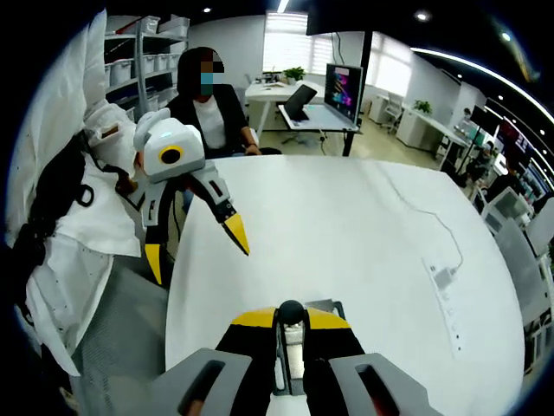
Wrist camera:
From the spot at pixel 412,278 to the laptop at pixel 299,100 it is 69cm.
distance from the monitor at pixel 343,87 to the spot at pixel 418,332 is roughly 81cm
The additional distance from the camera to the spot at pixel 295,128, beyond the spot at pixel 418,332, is 31cm.
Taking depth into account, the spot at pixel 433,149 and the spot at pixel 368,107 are 186cm apart.
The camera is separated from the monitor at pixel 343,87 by 55cm.
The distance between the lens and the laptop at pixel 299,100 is 60cm.
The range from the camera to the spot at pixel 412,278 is 33cm.
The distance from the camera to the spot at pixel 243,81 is 294cm.
